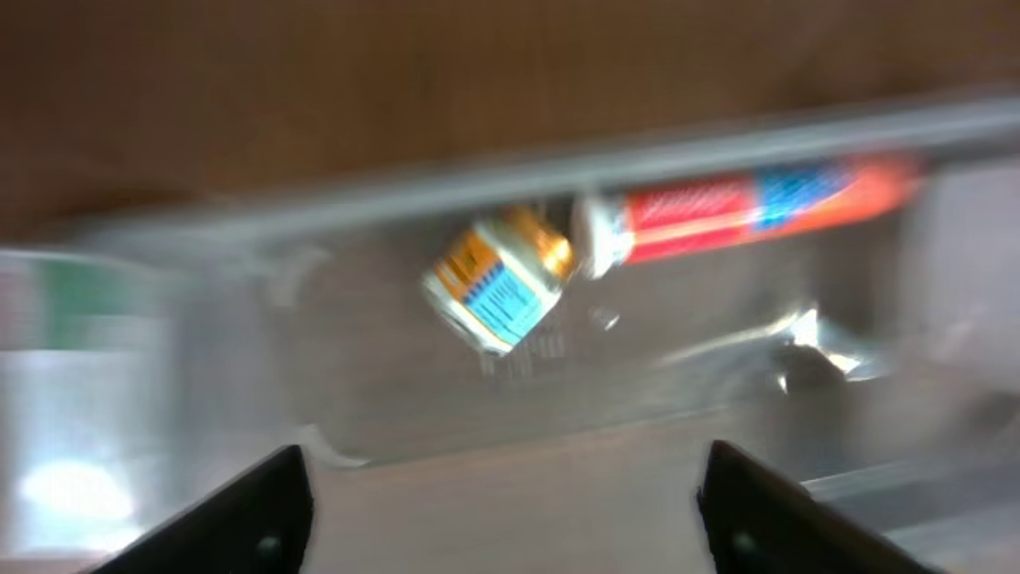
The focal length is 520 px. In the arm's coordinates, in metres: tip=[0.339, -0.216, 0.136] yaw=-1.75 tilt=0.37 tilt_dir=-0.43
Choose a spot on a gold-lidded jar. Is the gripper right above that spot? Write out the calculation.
Gold-lidded jar: pixel (498, 279)
Spot straight below the gripper: (481, 335)
Offset right in the image ≈ 0.006 m
Offset up in the image ≈ 0.025 m
Image right, in the arm's axes = (cos(yaw), sin(yaw)) = (cos(-1.75), sin(-1.75)) = (-0.178, -0.984)
Image up, in the arm's axes = (-sin(yaw), cos(yaw)) = (0.984, -0.178)
Move = offset right × image right + offset up × image up = 0.006 × (-0.178, -0.984) + 0.025 × (0.984, -0.178) = (0.024, -0.010) m
New position = tip + move = (0.339, -0.216) + (0.024, -0.010) = (0.363, -0.226) m
Length of the move = √(0.024² + (-0.010)²) = 0.026 m
Lined up (within 0.02 m)? 0.026 ≥ 0.02, so no
